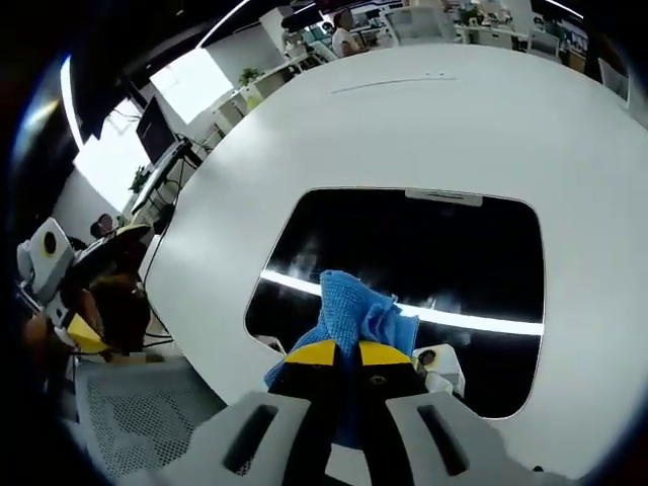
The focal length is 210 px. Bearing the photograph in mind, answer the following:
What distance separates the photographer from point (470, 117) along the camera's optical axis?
199 mm

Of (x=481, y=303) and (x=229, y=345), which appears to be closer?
(x=481, y=303)

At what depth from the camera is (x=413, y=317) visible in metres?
0.12

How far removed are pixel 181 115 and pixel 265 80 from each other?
6.976ft

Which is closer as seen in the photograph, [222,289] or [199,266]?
[222,289]

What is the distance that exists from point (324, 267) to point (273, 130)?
0.40 m

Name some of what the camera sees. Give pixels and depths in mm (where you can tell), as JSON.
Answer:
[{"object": "dark mirror", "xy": [446, 258]}, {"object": "mesh chair seat", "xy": [152, 425]}, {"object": "blue cloth", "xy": [356, 315], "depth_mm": 104}, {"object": "round white table", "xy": [425, 122], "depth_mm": 225}]

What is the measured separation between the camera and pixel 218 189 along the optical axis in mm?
368

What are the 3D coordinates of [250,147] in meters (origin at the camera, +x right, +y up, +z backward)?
(-0.192, 0.225, -0.422)

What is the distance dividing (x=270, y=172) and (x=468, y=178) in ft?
0.87

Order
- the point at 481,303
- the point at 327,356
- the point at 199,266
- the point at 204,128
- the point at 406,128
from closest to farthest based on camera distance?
the point at 327,356
the point at 481,303
the point at 406,128
the point at 199,266
the point at 204,128

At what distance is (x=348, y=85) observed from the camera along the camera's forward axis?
422mm

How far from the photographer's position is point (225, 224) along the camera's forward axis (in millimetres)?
280

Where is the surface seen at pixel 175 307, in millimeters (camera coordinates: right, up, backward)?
(-234, -91, -240)

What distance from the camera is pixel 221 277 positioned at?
0.727ft

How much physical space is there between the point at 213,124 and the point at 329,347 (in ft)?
17.62

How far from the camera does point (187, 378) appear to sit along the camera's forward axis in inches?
6.44

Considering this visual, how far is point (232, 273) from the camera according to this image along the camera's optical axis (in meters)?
0.22
